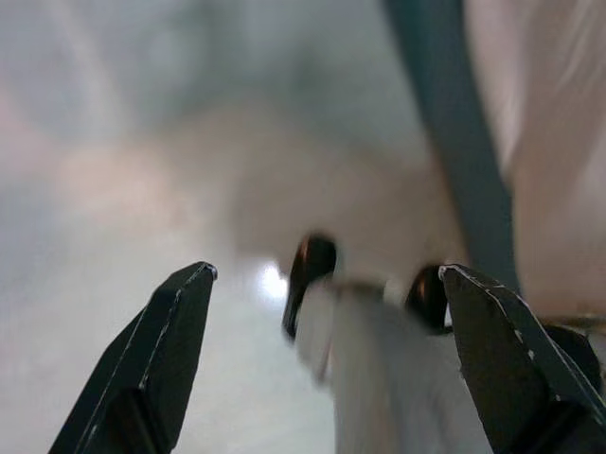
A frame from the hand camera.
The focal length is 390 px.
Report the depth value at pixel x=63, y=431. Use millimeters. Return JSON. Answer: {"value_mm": 59}
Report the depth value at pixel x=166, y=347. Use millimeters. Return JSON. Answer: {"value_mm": 76}
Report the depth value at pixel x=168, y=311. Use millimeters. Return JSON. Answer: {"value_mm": 80}
